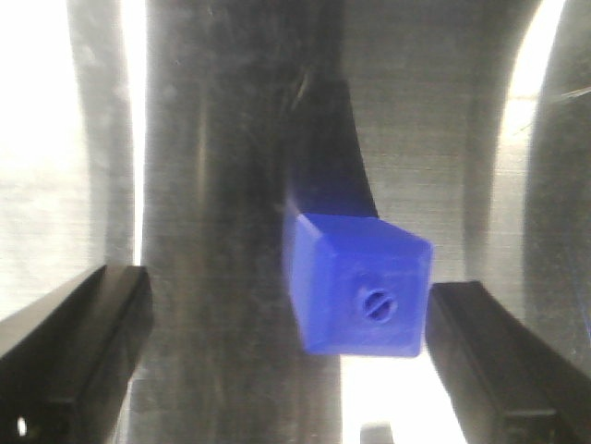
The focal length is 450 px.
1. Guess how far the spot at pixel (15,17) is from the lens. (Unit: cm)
The depth is 21 centimeters.
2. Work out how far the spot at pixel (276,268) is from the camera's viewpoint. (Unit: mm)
236 millimeters or so.
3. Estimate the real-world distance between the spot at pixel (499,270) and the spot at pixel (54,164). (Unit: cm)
approx 24 centimeters
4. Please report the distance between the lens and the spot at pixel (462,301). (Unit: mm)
I'd estimate 103 millimeters.
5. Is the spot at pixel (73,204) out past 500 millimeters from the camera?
Nope.
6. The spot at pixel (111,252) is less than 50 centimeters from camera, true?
Yep.
